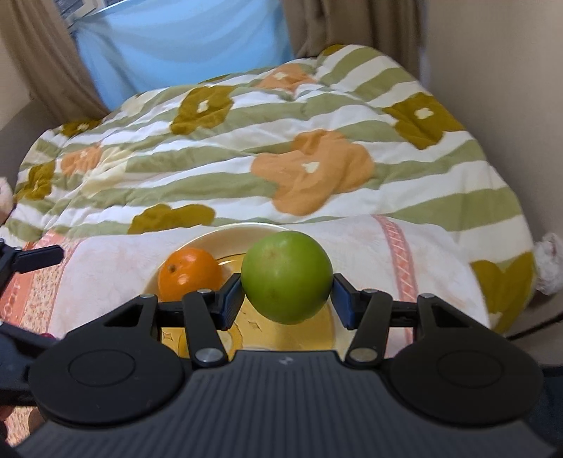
What's the minimum gripper opening that fits around the green apple near (287, 277), in cm? -> 4 centimetres
Which would the camera see as farther away: the green apple near (287, 277) or the blue sheet near (183, 46)? -> the blue sheet
What's the depth of the orange near (190, 273) in this frame, in cm? -> 20 centimetres
Determine the distance from the plate near (225, 234) to the green apple near (287, 277). I need it in cm. -> 14 centimetres
